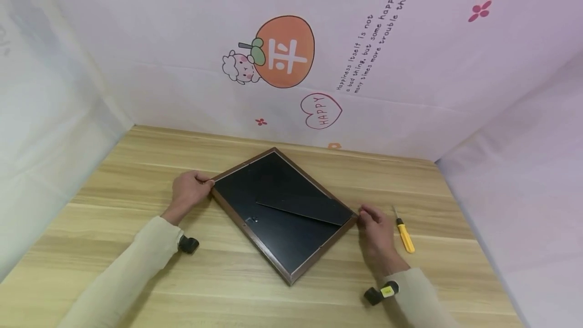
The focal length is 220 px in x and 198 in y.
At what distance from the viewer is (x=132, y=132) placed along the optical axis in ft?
2.149

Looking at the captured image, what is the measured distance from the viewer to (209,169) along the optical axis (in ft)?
1.865

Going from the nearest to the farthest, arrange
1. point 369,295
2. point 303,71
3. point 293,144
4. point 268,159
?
point 369,295, point 303,71, point 268,159, point 293,144

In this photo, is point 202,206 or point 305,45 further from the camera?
point 202,206

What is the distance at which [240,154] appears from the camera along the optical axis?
0.625 metres

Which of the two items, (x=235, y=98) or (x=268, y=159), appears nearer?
(x=235, y=98)

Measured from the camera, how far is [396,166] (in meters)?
0.698

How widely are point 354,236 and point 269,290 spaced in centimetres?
23.7

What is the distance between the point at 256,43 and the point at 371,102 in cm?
30.5

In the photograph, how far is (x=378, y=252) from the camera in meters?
0.437

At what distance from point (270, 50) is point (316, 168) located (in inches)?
13.80

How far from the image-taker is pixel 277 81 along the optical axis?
1.638 ft

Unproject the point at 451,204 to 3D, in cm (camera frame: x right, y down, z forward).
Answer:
(48.4, 13.2, 63.2)

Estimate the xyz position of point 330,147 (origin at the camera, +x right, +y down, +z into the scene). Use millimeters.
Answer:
(147, -60, 715)

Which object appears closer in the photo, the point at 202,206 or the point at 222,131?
the point at 202,206

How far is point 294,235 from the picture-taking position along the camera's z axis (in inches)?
19.41

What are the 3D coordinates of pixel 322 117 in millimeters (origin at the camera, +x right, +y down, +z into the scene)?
(101, -140, 598)

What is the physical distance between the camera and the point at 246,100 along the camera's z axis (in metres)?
0.567

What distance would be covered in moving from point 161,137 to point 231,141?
209 millimetres

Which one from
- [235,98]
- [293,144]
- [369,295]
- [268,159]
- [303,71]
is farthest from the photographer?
[293,144]

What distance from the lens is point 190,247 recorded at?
1.446ft

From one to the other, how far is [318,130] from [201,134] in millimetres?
366

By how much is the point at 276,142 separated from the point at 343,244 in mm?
380
